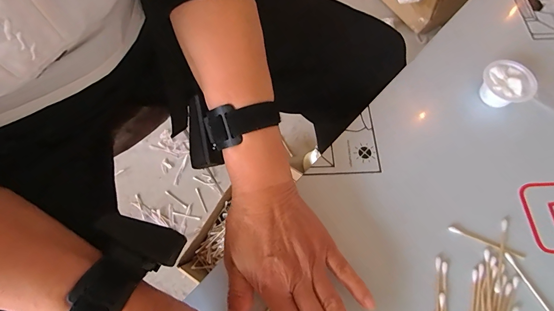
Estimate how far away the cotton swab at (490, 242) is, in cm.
30.5
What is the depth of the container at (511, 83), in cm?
36.5
